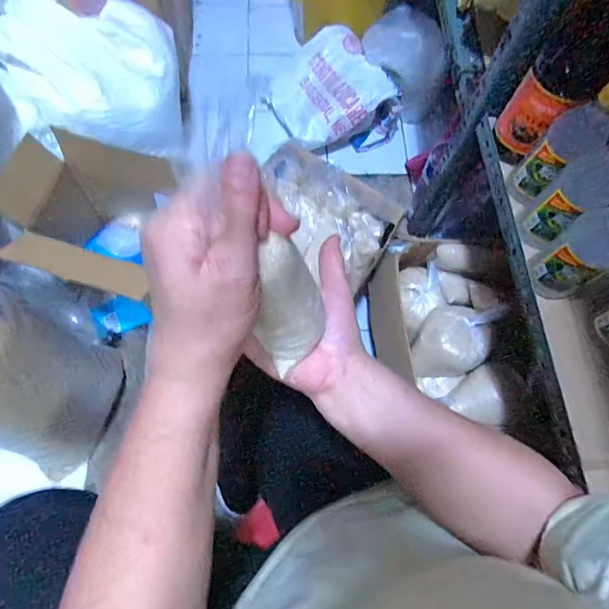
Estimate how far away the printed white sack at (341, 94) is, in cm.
107.2
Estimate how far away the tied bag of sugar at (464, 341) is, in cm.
74.3
